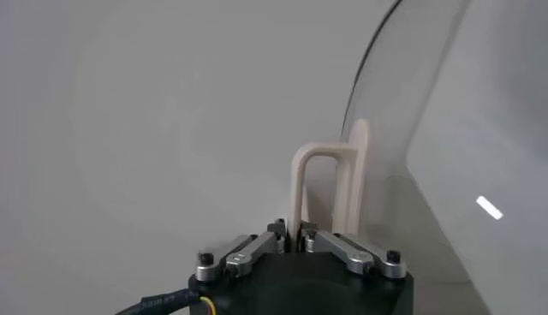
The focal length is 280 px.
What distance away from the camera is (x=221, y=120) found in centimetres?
57.5

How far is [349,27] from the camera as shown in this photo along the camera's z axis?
465mm

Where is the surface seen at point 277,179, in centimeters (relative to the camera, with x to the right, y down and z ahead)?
(0.3, 4.4, 65.1)

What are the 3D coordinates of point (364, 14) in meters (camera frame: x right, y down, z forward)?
(0.142, -0.236, 0.453)

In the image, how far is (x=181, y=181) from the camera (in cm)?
65.6

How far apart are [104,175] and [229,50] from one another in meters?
0.42

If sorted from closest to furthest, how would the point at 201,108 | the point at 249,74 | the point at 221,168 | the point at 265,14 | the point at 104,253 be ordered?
1. the point at 265,14
2. the point at 249,74
3. the point at 201,108
4. the point at 221,168
5. the point at 104,253

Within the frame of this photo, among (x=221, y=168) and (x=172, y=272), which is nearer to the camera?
(x=221, y=168)

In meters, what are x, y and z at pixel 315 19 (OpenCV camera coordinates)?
(0.064, -0.232, 0.461)

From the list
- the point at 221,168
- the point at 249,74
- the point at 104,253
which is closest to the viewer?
the point at 249,74

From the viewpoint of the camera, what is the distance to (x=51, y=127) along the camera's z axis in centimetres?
59.7

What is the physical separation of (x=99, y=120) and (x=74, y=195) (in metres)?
0.23

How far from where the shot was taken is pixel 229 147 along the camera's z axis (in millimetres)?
611

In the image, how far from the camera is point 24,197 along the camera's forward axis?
0.68 m

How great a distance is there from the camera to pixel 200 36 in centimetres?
48.7

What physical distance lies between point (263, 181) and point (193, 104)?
231 mm

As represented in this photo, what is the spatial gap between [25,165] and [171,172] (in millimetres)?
337

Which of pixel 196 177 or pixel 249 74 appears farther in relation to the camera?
pixel 196 177

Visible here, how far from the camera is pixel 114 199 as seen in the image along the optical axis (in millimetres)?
679

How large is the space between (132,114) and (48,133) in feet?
0.67

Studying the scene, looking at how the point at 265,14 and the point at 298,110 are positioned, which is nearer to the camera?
the point at 265,14

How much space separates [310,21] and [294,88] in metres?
0.12

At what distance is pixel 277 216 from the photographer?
0.70 metres
